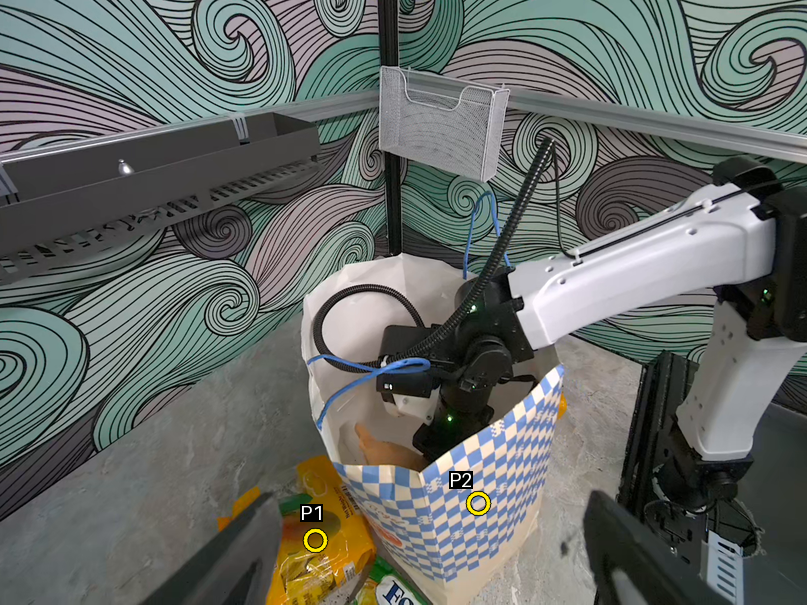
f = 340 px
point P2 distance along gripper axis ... 0.119 m
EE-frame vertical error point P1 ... Down by 0.316 m
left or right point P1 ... Left
